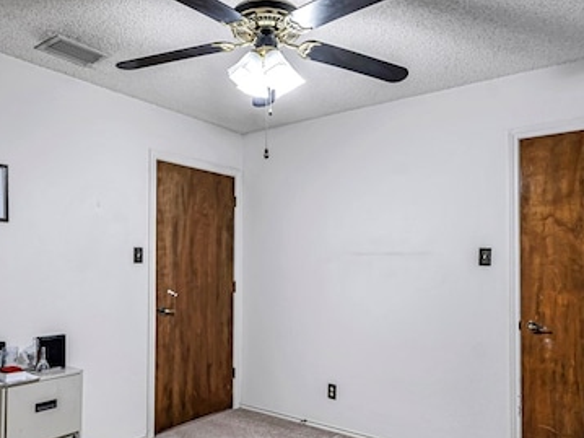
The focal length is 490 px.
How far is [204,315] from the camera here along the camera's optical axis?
3.99 meters

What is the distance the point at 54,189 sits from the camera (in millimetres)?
3076

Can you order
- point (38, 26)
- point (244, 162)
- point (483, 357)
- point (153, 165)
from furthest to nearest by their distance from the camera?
point (244, 162) > point (153, 165) > point (483, 357) > point (38, 26)

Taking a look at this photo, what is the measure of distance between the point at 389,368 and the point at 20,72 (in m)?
3.02

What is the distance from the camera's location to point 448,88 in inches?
130

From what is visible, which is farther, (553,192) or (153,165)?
(153,165)

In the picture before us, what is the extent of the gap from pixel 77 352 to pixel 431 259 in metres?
2.40

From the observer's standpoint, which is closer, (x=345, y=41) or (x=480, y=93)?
(x=345, y=41)

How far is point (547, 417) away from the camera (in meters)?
2.77

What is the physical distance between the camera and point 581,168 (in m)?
2.75

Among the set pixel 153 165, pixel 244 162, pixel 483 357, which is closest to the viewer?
pixel 483 357

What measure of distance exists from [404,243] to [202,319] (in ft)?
5.74

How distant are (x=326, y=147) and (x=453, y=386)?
2009mm

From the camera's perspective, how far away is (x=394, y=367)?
339 centimetres

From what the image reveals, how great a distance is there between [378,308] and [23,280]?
2317 millimetres

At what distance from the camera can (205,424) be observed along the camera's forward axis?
3779mm

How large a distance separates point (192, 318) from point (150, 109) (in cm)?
163

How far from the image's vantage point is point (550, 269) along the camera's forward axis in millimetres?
2809

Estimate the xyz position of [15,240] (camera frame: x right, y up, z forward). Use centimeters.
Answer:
(-160, -13, 286)

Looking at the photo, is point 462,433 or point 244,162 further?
point 244,162

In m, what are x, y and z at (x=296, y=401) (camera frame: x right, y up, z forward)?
(0.04, -1.50, 3.90)

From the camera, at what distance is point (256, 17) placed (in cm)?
187

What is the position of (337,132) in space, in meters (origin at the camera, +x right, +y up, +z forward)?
(0.36, 0.66, 3.86)
